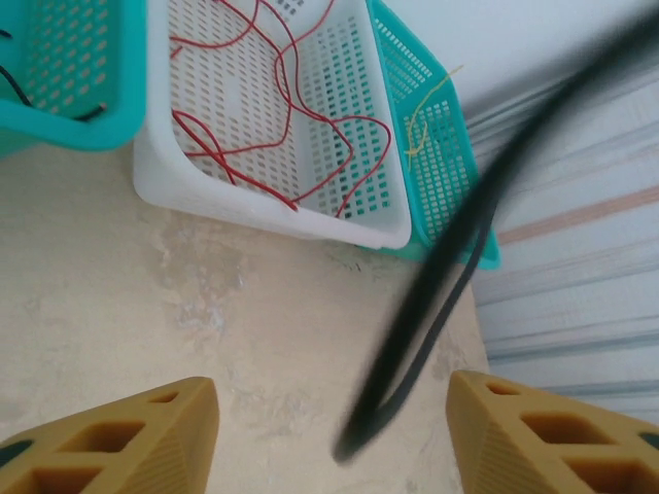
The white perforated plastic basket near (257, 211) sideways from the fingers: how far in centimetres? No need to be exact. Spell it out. Four centimetres left
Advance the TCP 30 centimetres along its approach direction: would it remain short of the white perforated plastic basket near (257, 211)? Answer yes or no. No
